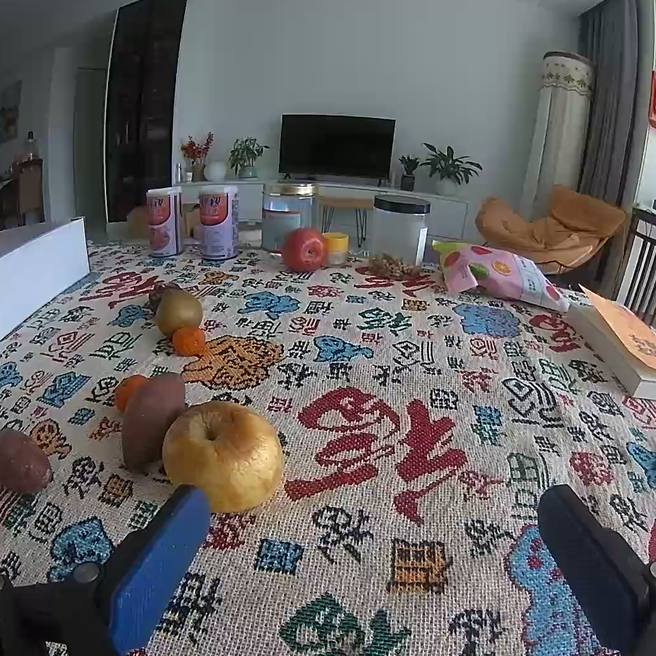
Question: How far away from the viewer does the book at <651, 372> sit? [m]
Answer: The depth is 0.343 m.

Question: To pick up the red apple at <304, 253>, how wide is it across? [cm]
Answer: Looks like 6.1 cm.

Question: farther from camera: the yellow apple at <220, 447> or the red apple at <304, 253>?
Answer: The red apple is further away.

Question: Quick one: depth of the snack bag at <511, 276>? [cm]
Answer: Roughly 51.7 cm from the viewpoint.

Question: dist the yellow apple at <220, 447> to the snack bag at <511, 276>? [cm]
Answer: About 46.9 cm.

